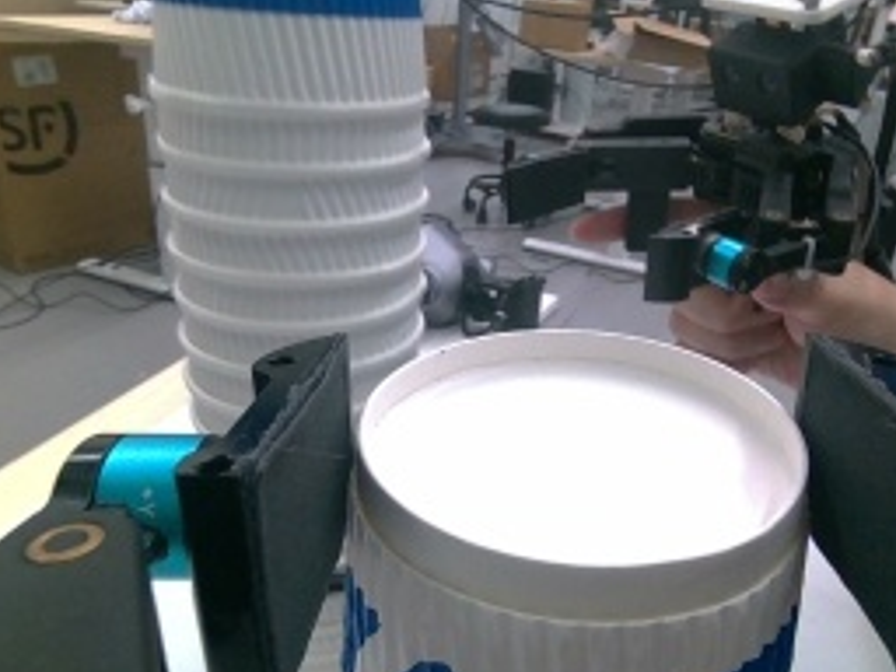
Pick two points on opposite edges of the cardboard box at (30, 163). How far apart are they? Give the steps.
Real size: about 65.9 cm
Endpoints: (13, 42), (46, 267)
Size in pixels = sqrt((46 - 13)^2 + (267 - 42)^2) = 227 px
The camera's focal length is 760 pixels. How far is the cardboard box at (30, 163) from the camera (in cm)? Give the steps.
Distance = focal length * real size / size in pixels = 760 * 65.9 / 227 = 220.6 cm
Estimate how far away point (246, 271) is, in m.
0.212
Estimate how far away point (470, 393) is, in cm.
9.7
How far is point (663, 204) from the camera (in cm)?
32.6
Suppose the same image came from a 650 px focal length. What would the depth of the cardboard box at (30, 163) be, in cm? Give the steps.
Distance = focal length * real size / size in pixels = 650 * 65.9 / 227 = 188.7 cm
